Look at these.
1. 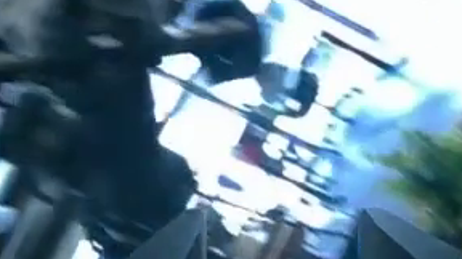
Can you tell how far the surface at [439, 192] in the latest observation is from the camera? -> 0.5 m
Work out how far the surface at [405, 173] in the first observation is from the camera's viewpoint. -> 0.5 m
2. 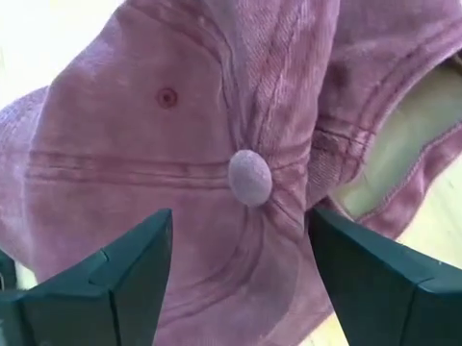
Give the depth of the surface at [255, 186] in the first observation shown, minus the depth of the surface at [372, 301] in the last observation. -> 4.1 m
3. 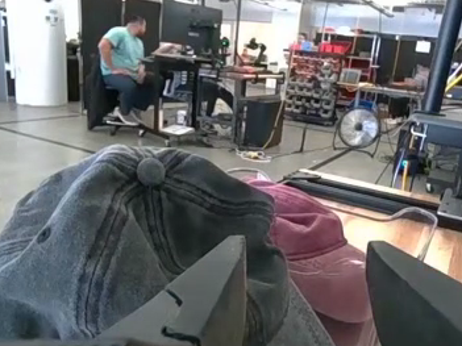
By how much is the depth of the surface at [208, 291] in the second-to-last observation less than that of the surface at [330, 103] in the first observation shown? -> 4.1 m
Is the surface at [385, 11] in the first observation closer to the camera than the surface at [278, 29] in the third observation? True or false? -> true
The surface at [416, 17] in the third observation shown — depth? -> 4.3 m
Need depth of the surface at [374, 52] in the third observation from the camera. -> 4.2 m
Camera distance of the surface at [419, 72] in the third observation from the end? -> 3.8 m
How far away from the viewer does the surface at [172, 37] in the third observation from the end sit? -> 0.3 m
